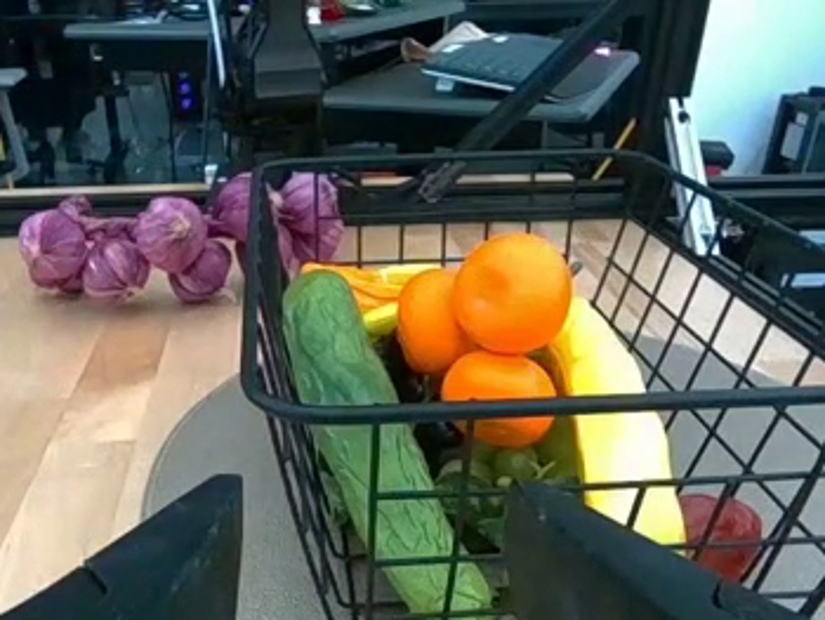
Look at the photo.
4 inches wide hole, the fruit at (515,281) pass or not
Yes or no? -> Yes.
